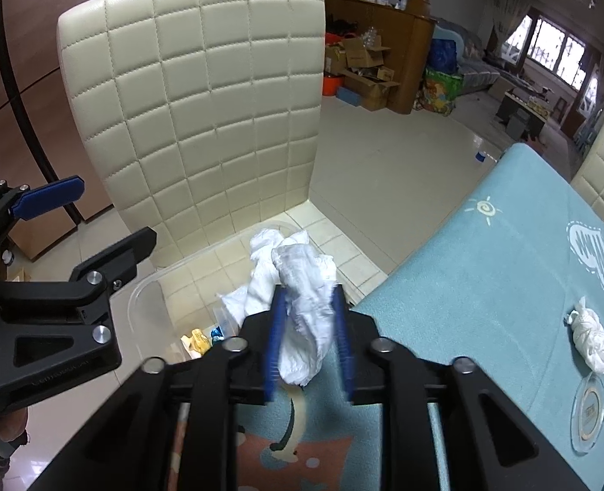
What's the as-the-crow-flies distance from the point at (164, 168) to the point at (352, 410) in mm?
383 millimetres

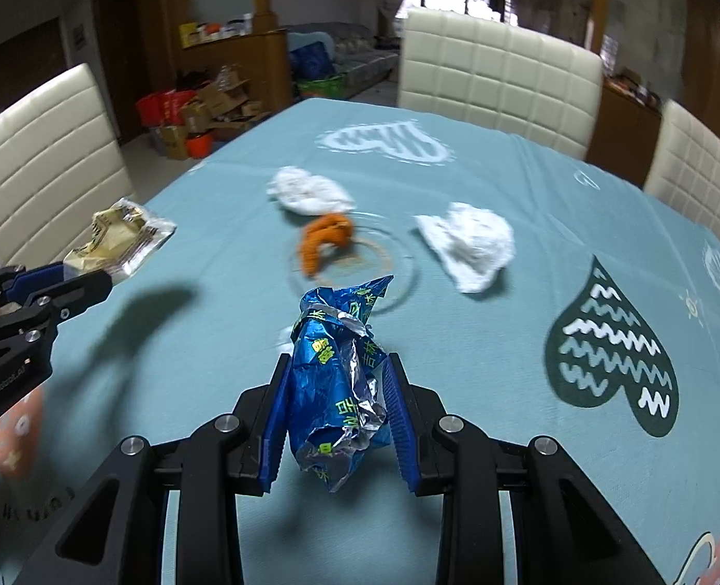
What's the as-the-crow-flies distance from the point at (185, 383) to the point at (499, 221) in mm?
225 millimetres

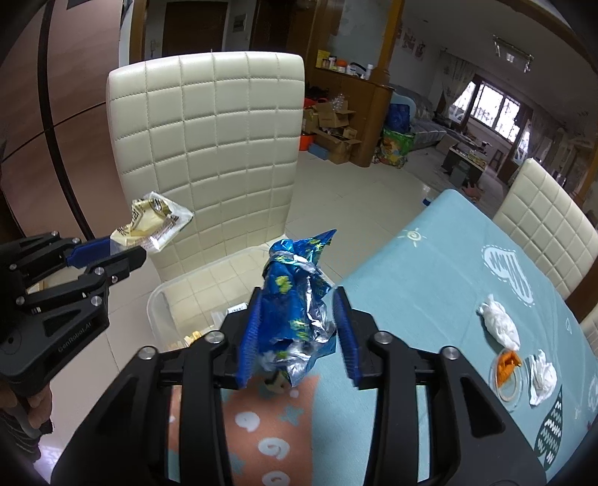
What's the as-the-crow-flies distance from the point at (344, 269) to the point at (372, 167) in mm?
1437 millimetres

